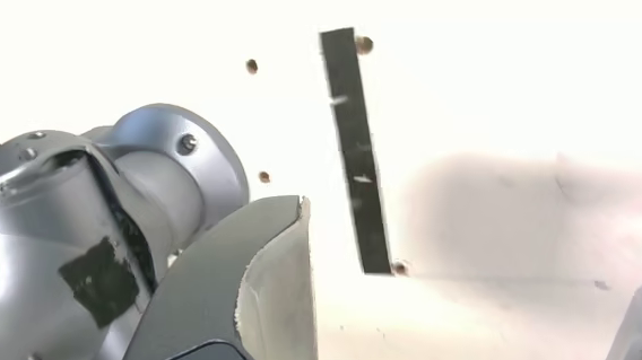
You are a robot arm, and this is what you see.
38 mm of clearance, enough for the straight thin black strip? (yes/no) Yes
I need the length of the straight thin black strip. Around 150 mm
